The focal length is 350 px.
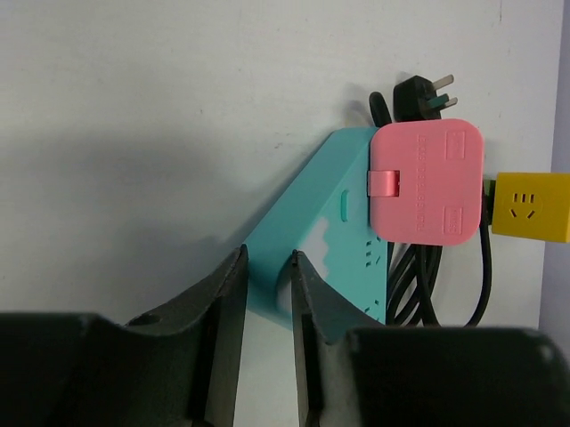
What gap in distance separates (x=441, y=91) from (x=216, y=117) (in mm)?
230

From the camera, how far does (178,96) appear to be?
0.160 metres

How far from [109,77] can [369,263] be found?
162 mm

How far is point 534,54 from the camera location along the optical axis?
453 mm

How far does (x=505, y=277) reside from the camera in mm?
467

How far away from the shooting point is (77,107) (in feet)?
0.442

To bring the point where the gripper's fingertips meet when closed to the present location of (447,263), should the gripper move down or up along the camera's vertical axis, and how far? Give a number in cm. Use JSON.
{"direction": "down", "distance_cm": 3.1}

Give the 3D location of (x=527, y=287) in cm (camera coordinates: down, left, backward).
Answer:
(11.2, -38.0, -53.6)

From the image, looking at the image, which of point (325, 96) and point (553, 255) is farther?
point (553, 255)

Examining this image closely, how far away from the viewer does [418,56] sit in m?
0.281

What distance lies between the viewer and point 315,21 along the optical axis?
20.8cm

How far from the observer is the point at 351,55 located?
0.755ft

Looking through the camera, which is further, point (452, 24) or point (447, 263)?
point (447, 263)

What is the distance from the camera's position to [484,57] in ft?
1.183

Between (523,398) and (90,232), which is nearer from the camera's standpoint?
(523,398)

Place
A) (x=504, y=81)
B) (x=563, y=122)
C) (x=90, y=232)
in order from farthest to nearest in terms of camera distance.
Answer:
(x=563, y=122) → (x=504, y=81) → (x=90, y=232)

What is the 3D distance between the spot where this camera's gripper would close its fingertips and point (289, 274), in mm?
11

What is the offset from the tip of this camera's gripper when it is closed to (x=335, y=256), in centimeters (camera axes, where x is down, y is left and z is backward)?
(0.3, -3.2, -3.0)

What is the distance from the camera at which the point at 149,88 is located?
151 millimetres

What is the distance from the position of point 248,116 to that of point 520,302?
0.537m

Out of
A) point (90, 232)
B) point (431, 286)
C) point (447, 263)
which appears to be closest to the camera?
point (90, 232)

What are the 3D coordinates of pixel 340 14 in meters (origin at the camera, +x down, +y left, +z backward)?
(-0.128, -0.036, -0.220)

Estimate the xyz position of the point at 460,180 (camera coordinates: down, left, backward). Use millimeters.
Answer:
(-18, -88, -172)

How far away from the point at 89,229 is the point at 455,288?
0.357 meters

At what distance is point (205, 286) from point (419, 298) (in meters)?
0.231

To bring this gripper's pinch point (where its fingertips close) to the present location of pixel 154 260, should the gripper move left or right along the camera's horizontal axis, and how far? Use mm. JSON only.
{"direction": "left", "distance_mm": 54}

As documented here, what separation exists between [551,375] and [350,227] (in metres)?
0.158
